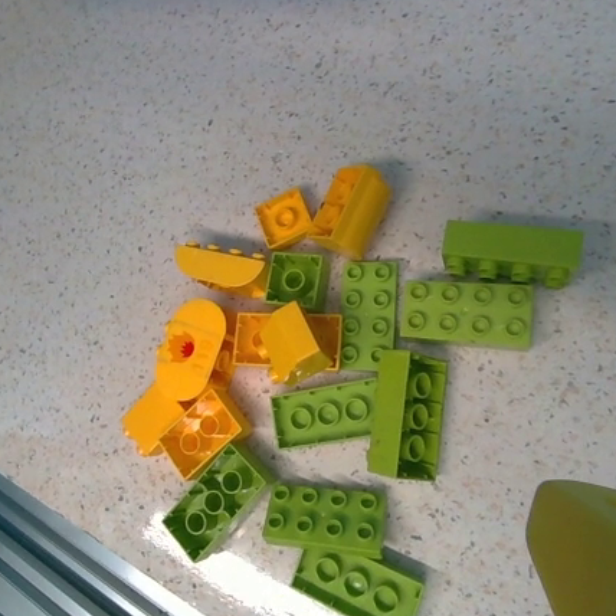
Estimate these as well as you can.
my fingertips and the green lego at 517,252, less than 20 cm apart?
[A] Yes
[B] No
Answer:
B
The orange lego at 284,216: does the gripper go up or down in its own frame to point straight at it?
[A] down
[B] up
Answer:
A
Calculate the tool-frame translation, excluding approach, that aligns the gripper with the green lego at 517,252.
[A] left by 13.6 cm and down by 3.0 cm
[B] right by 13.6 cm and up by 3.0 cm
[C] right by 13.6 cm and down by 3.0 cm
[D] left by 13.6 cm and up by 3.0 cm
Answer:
C
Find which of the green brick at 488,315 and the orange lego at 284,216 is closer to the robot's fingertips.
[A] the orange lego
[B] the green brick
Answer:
B
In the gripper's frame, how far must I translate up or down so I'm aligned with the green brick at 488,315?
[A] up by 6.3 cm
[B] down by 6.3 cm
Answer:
B
